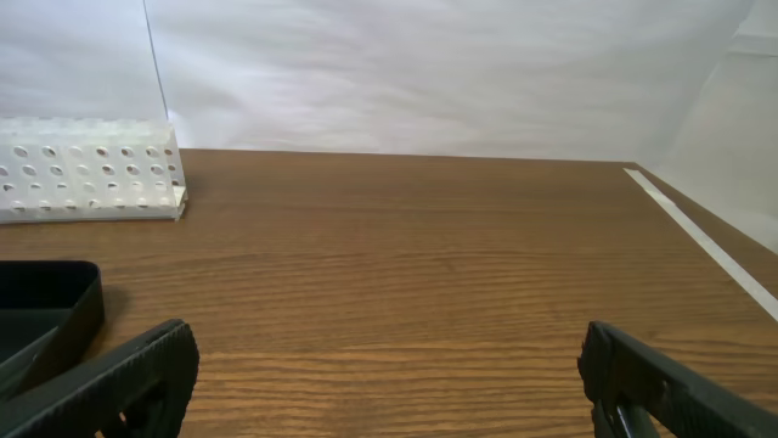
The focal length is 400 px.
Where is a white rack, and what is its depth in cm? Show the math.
Location: (90, 169)
Edge pixels: (93, 119), (93, 219)
Size in pixels = 219 - 119 = 100 px
Physical size ≈ 10.4 cm
Distance = focal length · physical size / size in pixels = 400 · 10.4 / 100 = 41.6 cm
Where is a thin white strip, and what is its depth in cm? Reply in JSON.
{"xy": [747, 281], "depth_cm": 43.8}
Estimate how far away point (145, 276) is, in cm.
35.4
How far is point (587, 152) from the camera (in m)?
0.69
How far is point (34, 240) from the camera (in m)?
0.38
